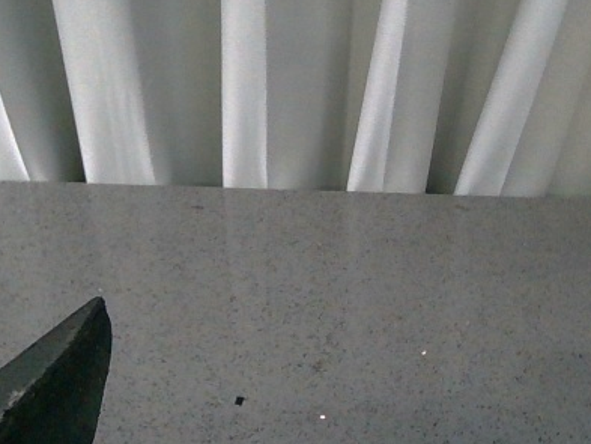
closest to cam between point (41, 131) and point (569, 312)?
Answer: Point (569, 312)
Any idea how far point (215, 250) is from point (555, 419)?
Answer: ~31.7 centimetres
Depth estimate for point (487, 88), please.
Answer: ~59.8 centimetres
